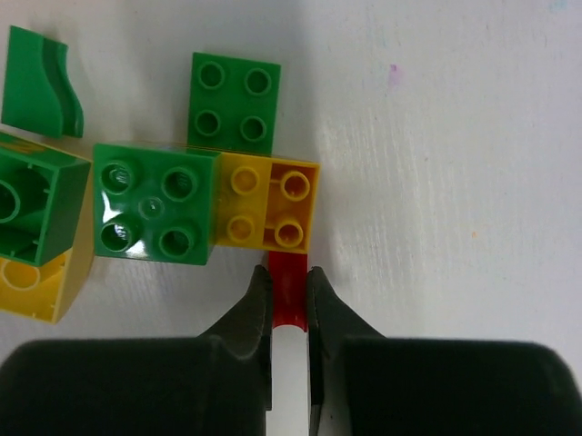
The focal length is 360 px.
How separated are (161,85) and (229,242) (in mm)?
65

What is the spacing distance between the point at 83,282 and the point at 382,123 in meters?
0.136

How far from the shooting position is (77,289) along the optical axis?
139 millimetres

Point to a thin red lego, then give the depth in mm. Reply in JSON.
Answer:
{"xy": [289, 304], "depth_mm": 139}

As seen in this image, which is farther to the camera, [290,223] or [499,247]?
[499,247]

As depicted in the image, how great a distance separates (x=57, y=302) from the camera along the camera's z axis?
0.127 meters

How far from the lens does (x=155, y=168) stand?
0.311ft

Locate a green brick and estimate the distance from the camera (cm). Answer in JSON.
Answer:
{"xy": [150, 213], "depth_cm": 9.7}

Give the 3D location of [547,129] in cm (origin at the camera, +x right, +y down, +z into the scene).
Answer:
(10.5, -3.8, 14.7)

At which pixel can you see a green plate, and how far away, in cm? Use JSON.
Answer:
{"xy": [233, 102], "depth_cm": 12.6}

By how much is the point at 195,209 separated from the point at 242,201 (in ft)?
0.070

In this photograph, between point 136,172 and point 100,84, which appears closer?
point 136,172

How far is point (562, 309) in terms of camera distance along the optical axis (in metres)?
0.169

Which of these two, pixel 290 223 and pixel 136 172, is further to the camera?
pixel 290 223

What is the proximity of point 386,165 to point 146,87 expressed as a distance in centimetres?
9.7

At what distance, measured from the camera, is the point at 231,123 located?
0.419ft

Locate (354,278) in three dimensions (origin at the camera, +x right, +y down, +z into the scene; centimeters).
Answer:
(2.6, 2.5, 15.7)

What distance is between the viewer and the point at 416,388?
0.031 metres

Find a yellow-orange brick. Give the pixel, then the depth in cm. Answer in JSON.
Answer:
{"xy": [269, 202], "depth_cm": 12.0}

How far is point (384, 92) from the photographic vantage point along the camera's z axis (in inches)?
5.46

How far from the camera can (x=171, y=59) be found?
0.428 ft
